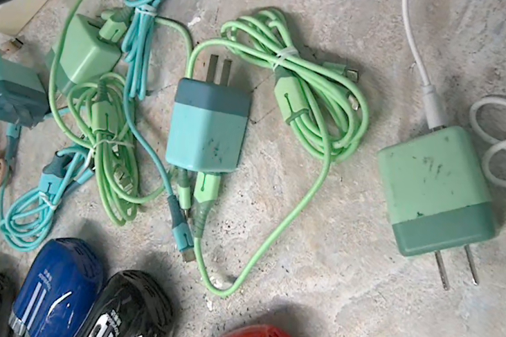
Where would the green adapter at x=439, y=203 land, top or bottom, once the image is given a quarter-turn counterclockwise?
a) top
b) bottom
a
Which half of the photo would a careless crop have to discard to lose the green adapter, right or left?
a) left
b) right
b
